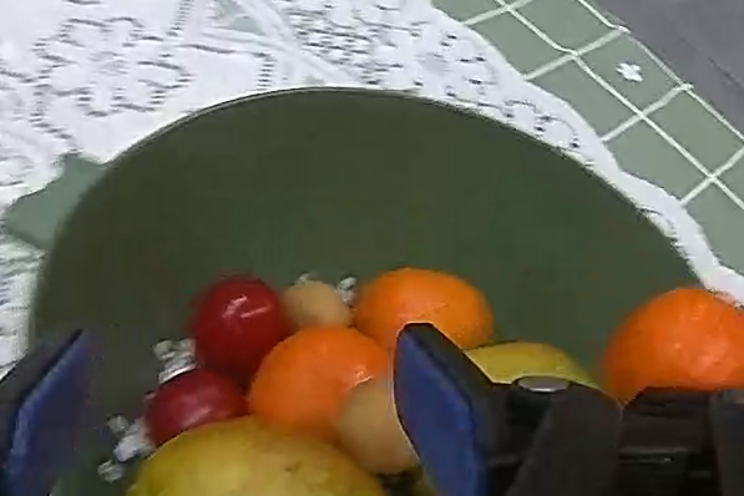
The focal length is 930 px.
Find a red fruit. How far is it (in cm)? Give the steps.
Pixel: (198, 396)
Edges: (144, 418), (236, 386)
Span in the image = √((236 - 144)² + (418 - 386)²) = 97 px
Actual span ≈ 2.9 cm
Distance = focal length × actual span / span in the image = 930 × 2.9 / 97 = 27.8 cm
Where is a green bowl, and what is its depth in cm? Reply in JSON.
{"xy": [282, 188], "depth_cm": 30.0}
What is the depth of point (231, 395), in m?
0.27
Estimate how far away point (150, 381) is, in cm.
29.1
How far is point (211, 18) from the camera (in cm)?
44.7
